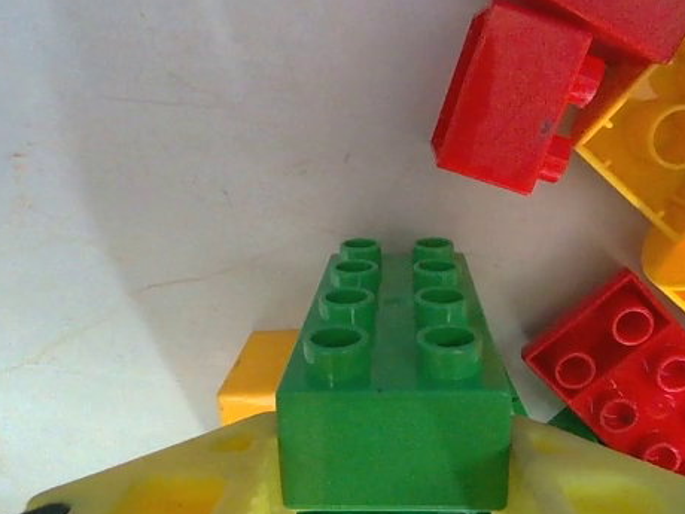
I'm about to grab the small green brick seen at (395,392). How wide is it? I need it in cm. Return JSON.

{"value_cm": 3.3}

